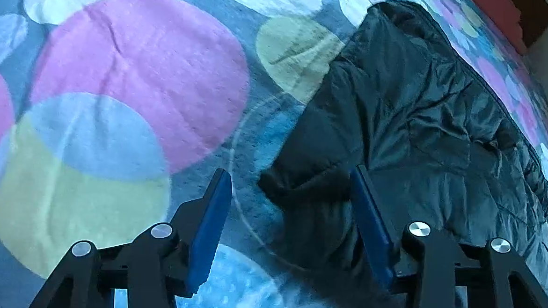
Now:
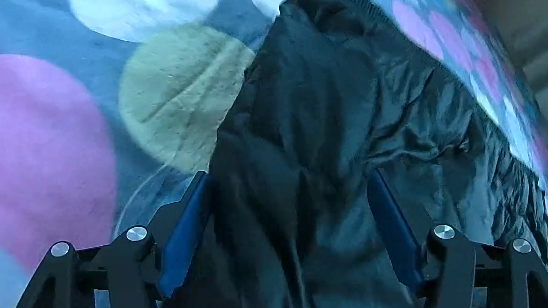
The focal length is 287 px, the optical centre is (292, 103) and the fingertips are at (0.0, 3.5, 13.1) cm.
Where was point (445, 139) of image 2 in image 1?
[476, 132]
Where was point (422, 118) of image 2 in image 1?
[459, 107]
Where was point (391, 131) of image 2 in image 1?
[433, 104]
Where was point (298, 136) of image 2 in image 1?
[375, 79]
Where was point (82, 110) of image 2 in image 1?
[228, 44]
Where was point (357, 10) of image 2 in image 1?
[422, 20]
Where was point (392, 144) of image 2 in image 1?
[433, 114]
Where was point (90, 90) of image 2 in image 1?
[234, 34]
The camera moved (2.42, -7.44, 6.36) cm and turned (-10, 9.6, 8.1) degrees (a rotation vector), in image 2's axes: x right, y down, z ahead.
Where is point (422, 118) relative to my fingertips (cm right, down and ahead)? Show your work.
In image 1: (459, 107)
Lens distortion: noticeable, but triangulation still works here
With the camera's turn undone = (459, 107) rotated by (10, -9.6, -8.1) degrees = (398, 39)
Disparity in y = 39 - 118 = -79 px
Pixels from centre = 39 - 103 = -64 px
Depth = (focal length · move down - pixels from centre · move ahead) / disparity = (287 · (-7.44) - (-64) · 6.36) / (-79) = (-2135.28 - (-407.04)) / (-79) = -1728.24 / (-79) = 21.9 cm
Right of the camera ≈ 10.8 cm
Down from the camera ≈ 1.2 cm
Offset = (right, down, depth) - fingertips = (10.8, 1.2, 21.9) - (0.0, 3.5, 13.1) = (10.8, -2.3, 8.8) cm
Between the fingers? no
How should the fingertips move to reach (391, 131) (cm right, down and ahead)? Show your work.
In image 1: (433, 104)
Lens distortion: noticeable, but triangulation still works here
With the camera's turn undone = (433, 104) rotated by (10, -9.6, -8.1) degrees = (375, 39)
Disparity in y = 39 - 131 = -92 px
Pixels from centre = 39 - 103 = -64 px
Depth = (focal length · move down - pixels from centre · move ahead) / disparity = (287 · (-7.44) - (-64) · 6.36) / (-92) = (-2135.28 - (-407.04)) / (-92) = -1728.24 / (-92) = 18.8 cm
Right of the camera ≈ 6.8 cm
Down from the camera ≈ 1.9 cm
Offset = (right, down, depth) - fingertips = (6.8, 1.9, 18.8) - (0.0, 3.5, 13.1) = (6.8, -1.6, 5.7) cm
Between the fingers? no
